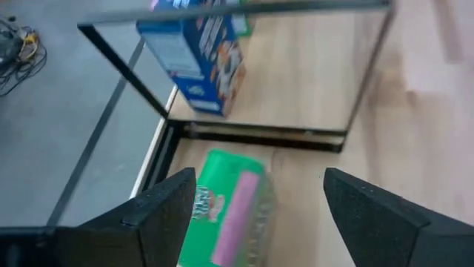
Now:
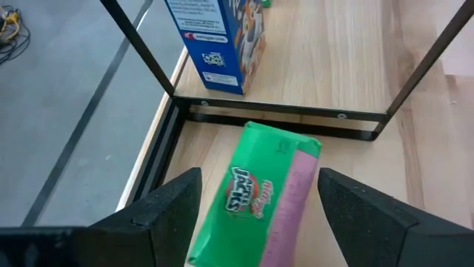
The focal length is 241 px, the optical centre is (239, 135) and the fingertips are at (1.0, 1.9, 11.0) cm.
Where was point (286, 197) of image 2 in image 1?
[234, 206]
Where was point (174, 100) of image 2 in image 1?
[169, 122]
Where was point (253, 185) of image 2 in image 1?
[211, 198]
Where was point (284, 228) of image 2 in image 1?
[231, 229]
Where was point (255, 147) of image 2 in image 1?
[214, 169]
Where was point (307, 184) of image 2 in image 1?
[250, 196]
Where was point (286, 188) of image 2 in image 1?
[234, 200]
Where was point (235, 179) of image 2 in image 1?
[198, 194]
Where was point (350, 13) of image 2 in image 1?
[320, 45]
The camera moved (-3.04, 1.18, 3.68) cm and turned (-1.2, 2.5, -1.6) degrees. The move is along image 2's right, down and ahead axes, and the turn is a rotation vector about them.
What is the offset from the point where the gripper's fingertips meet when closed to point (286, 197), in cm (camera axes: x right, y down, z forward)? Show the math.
Same point in image 1: (234, 206)
Lens distortion: small
Corrected for the turn = (234, 206) rotated by (1.2, -2.5, 1.6) degrees = (222, 200)
Disparity in x = 222 - 286 = -64 px
Pixels from centre = 222 - 239 = -17 px
Depth = (focal length * move right - pixels from centre * move ahead) / disparity = (241 * (-3.04) - (-17) * 3.68) / (-64) = (-732.64 - (-62.56)) / (-64) = -670.08 / (-64) = 10.5 cm
Right of the camera = (x - centre x) * depth / focal length = (286 - 239) * 10.5 / 241 = 2.0 cm
Down from the camera = (y - centre y) * depth / focal length = (197 - 135) * 10.5 / 241 = 2.7 cm
Offset = (right, down, depth) - fingertips = (2.0, 2.7, 10.5) - (1.0, 1.9, 11.0) = (1.0, 0.8, -0.5) cm
Would the fingertips close on that exact spot? yes
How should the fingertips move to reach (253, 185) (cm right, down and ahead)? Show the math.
Same point in image 1: (211, 198)
Lens distortion: small
Corrected for the turn = (211, 198) rotated by (1.2, -2.5, 1.6) degrees = (199, 192)
Disparity in x = 199 - 253 = -54 px
Pixels from centre = 199 - 239 = -40 px
Depth = (focal length * move right - pixels from centre * move ahead) / disparity = (241 * (-3.04) - (-40) * 3.68) / (-54) = (-732.64 - (-147.2)) / (-54) = -585.44 / (-54) = 10.8 cm
Right of the camera = (x - centre x) * depth / focal length = (253 - 239) * 10.8 / 241 = 0.6 cm
Down from the camera = (y - centre y) * depth / focal length = (185 - 135) * 10.8 / 241 = 2.2 cm
Offset = (right, down, depth) - fingertips = (0.6, 2.2, 10.8) - (1.0, 1.9, 11.0) = (-0.4, 0.3, -0.2) cm
Would the fingertips close on that exact spot? yes
